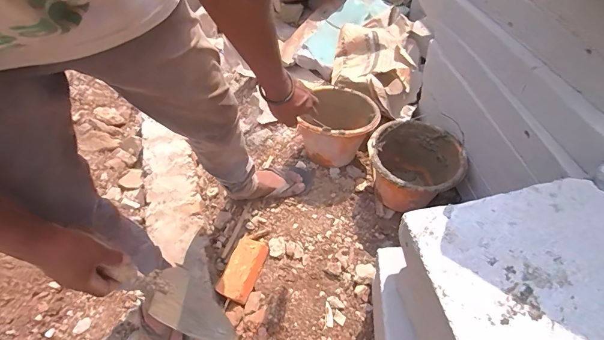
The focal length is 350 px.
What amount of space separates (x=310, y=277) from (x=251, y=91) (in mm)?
766

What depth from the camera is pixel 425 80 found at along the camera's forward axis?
3.392 feet

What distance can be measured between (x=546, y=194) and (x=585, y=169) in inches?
5.91

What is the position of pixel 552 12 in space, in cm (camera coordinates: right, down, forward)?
(42.3, -26.6, 58.4)

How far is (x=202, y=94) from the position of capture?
59.3 centimetres

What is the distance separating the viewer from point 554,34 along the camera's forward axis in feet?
1.93

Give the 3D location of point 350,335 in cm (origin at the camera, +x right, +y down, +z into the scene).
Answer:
(11.2, 37.9, 79.1)

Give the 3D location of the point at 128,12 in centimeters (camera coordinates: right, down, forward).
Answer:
(-21.1, -19.1, 42.1)

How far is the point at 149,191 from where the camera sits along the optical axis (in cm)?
105.5

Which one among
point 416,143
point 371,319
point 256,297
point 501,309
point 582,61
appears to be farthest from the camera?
point 416,143

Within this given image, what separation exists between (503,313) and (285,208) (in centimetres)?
67.3

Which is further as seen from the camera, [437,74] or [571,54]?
[437,74]

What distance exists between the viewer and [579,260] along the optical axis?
0.41m

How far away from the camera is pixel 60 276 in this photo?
1.423 ft

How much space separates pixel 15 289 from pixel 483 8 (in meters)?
1.23

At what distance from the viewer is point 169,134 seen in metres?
1.17

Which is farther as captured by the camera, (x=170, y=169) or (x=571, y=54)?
(x=170, y=169)

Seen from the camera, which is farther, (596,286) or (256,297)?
(256,297)

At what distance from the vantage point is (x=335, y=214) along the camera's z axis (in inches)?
38.14

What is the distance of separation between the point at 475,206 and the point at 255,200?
690mm

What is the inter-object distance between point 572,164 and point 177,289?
0.67 meters

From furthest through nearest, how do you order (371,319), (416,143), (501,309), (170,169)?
(170,169), (416,143), (371,319), (501,309)

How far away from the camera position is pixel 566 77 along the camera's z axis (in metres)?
0.58
